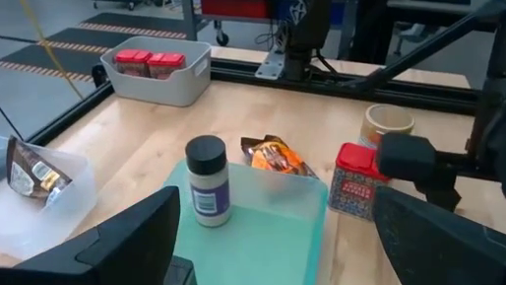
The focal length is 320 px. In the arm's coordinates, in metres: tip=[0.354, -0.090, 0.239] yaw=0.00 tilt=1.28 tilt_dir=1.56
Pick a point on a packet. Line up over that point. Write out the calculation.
Packet: at (37, 179)
Where the gripper would land: below the image
Gap right in the image ≈ -0.275 m
Gap up in the image ≈ 0.229 m
Image right, in the arm's axes = (cos(yaw), sin(yaw)) = (cos(0.00), sin(0.00)) = (1.000, 0.000)
Image up, in the arm's axes = (-sin(yaw), cos(yaw)) = (0.000, 1.000)
Move = gap right × image right + gap up × image up = -0.275 × (1.000, 0.000) + 0.229 × (0.000, 1.000) = (-0.275, 0.229) m
Goal = tip + move = (0.354, -0.090) + (-0.275, 0.229) = (0.079, 0.139) m
Length of the move = √((-0.275)² + 0.229²) = 0.358 m
Lined up to begin with (within 0.02 m)? 0.358 ≥ 0.02, so no
